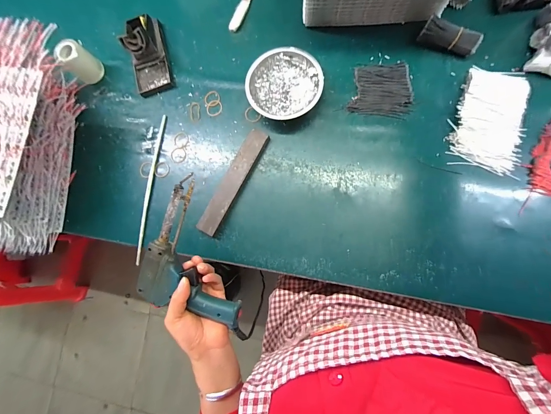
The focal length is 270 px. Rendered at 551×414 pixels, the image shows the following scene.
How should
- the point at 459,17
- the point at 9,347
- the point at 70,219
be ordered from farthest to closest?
the point at 9,347
the point at 70,219
the point at 459,17

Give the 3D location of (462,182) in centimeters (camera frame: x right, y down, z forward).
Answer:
(29.4, -3.8, 41.9)

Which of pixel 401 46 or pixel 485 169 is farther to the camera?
pixel 401 46

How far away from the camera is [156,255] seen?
0.36 m

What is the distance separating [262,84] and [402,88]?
241 millimetres

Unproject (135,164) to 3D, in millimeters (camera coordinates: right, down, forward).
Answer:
(-266, -80, 505)

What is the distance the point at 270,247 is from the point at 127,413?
124.8 centimetres

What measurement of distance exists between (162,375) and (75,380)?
1.359 ft

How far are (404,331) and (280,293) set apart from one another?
0.988 feet

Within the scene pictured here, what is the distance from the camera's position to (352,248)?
430mm

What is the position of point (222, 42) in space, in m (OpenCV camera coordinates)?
(-0.103, -0.318, 0.514)

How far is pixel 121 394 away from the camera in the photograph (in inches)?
46.14

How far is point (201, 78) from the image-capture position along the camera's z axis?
51.0 cm

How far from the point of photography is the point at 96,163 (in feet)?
1.72

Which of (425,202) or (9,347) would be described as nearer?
(425,202)

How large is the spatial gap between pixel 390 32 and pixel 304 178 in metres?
0.30

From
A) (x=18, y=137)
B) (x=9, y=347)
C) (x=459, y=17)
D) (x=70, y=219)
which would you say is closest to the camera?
(x=18, y=137)

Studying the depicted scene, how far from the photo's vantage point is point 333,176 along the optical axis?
0.45 m

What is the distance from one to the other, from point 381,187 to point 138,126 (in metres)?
0.47

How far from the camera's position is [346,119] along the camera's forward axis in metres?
0.46

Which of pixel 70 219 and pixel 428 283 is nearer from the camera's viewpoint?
pixel 428 283

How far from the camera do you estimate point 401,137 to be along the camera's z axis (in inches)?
17.50

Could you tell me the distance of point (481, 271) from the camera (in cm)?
39.6
